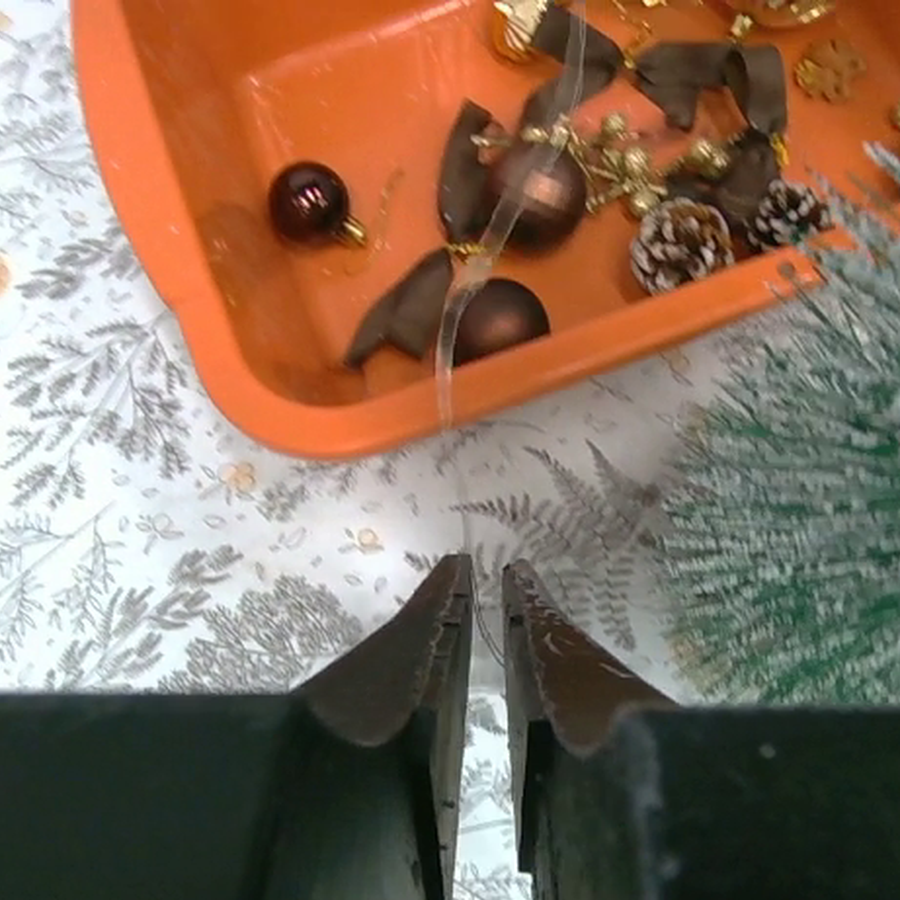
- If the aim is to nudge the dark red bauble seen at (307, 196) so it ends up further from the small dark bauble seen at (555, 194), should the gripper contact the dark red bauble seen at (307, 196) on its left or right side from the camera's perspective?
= right
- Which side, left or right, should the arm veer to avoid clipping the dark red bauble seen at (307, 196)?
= right
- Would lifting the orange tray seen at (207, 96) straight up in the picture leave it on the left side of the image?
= yes
